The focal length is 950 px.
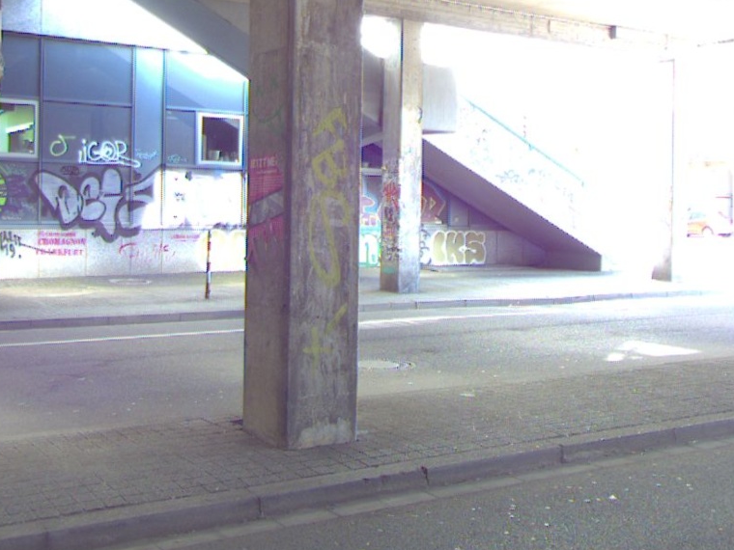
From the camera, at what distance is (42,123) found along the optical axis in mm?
15915

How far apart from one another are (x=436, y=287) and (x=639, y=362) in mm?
7810

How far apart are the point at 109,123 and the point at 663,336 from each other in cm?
1030

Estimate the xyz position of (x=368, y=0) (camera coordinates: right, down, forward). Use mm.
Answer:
(14, -4315, 15309)

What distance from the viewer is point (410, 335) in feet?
35.6

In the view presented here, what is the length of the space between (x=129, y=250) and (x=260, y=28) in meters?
12.5

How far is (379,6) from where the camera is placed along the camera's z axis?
1552cm

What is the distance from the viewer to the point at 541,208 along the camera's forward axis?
2062 centimetres

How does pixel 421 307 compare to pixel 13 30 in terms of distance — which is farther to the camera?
pixel 13 30

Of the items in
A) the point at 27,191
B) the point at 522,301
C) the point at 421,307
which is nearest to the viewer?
the point at 421,307

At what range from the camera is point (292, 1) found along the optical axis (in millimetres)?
5103

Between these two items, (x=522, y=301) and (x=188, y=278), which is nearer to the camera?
(x=522, y=301)

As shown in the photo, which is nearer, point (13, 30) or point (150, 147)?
point (13, 30)

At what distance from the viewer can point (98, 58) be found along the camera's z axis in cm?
1637

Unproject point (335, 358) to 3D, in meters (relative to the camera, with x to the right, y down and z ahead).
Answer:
(-0.30, 0.72, 8.69)

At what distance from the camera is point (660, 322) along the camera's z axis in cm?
1201

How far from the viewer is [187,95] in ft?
57.4

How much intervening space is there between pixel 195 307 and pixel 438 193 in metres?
9.67

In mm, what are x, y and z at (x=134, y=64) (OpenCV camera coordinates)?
(-4251, -3700, 16857)

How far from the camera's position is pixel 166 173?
1740cm

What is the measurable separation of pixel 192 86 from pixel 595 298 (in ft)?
26.4

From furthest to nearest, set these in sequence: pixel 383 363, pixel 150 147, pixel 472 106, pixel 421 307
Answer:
pixel 472 106
pixel 150 147
pixel 421 307
pixel 383 363

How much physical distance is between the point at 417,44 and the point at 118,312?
25.5 feet
